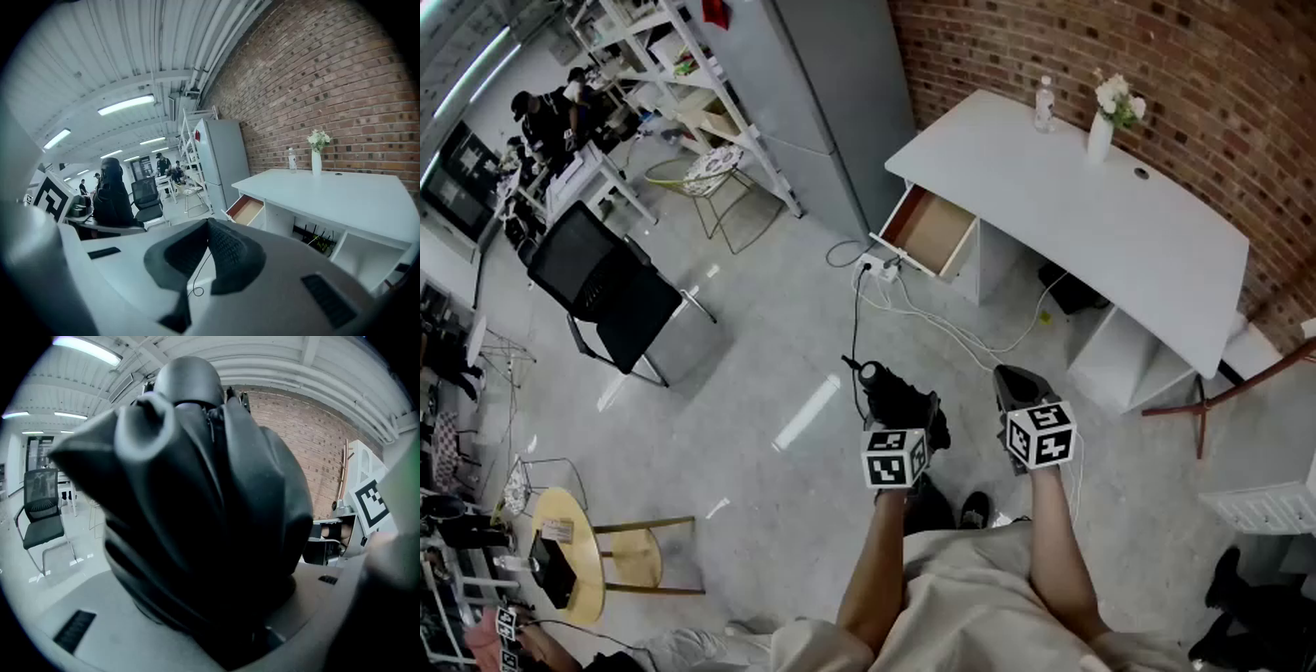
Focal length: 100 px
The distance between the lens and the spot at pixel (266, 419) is eight hundred sixty-seven millimetres.
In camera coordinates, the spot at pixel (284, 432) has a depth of eight hundred thirty-three millimetres.
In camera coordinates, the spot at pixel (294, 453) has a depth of eight hundred forty-four millimetres.
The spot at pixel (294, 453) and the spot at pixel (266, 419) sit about five hundred eighteen millimetres from each other.
